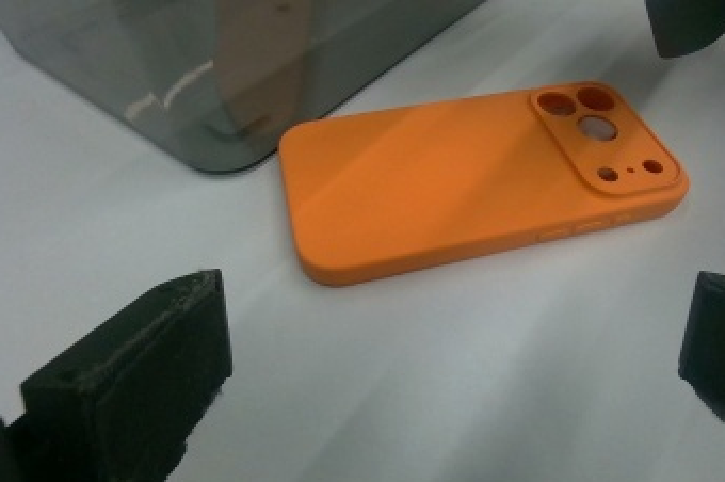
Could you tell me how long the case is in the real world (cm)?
15.0
